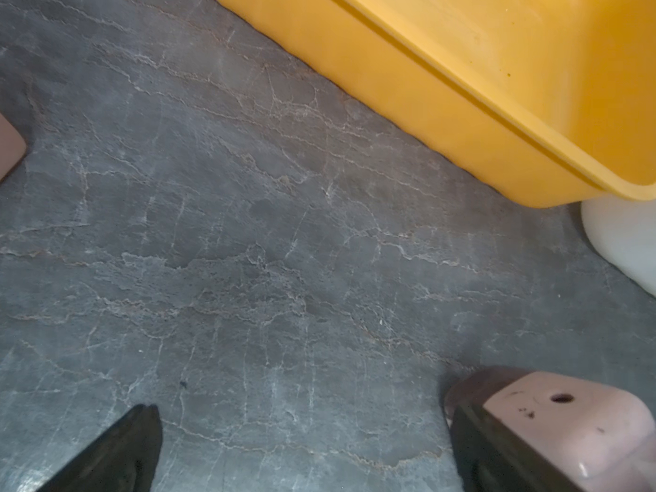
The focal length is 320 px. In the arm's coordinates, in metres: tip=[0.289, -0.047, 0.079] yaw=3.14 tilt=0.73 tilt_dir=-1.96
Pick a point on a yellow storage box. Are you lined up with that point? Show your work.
Yellow storage box: pixel (518, 55)
Spot straight below the gripper: (258, 369)
Gap right in the image: about 0.211 m
Gap up in the image: about 0.221 m
Image right, in the arm's axes = (cos(yaw), sin(yaw)) = (cos(3.14), sin(3.14)) = (-1.000, 0.002)
Image up, in the arm's axes = (-sin(yaw), cos(yaw)) = (-0.002, -1.000)
Move = gap right * image right + gap up * image up = 0.211 * (-1.000, 0.002) + 0.221 * (-0.002, -1.000) = (-0.211, -0.221) m
Goal = tip + move = (0.289, -0.047) + (-0.211, -0.221) = (0.078, -0.268) m
Length of the move = sqrt((-0.211)^2 + (-0.221)^2) = 0.306 m
Lined up (within 0.02 m)? 0.306 >= 0.02, so no
